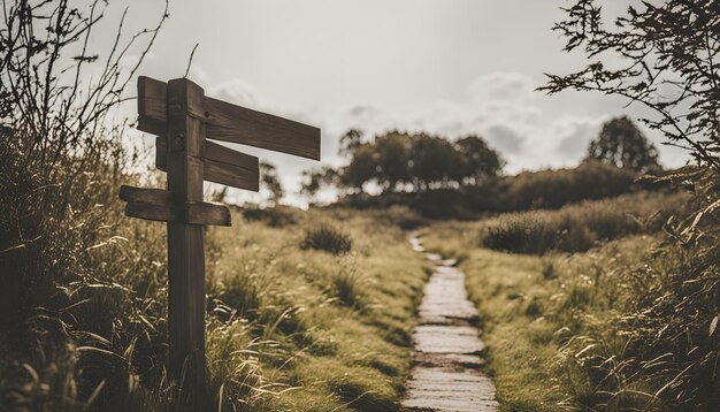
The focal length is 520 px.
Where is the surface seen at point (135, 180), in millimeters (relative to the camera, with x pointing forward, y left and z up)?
(6141, 2635, 303)

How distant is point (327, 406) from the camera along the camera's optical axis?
152 inches

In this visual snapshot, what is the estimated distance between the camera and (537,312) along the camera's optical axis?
662cm

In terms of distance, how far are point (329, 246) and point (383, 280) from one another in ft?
7.91

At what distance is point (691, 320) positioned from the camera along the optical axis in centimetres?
390

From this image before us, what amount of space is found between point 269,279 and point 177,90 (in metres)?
3.45

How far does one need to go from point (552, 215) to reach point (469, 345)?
9930mm

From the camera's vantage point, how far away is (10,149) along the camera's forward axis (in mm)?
3471

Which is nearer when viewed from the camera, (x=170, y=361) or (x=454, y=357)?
(x=170, y=361)

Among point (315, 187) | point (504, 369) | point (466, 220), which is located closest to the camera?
point (504, 369)

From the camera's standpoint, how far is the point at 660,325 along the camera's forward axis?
4.20m

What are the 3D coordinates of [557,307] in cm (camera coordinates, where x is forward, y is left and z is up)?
(626, -236, -122)

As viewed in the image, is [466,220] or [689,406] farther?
[466,220]

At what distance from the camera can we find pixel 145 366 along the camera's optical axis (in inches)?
141

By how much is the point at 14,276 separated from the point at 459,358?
4148 millimetres

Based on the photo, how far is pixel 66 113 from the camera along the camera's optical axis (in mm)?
3670

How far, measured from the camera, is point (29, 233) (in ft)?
10.6

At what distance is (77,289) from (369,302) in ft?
15.0

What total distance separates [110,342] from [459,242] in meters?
14.0

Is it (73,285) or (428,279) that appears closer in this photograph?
(73,285)

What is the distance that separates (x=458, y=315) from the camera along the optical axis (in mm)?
7340

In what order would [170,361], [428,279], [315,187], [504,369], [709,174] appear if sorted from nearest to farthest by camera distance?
[170,361] < [709,174] < [504,369] < [428,279] < [315,187]

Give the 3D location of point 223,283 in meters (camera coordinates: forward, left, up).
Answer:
(5.84, 1.52, -0.87)
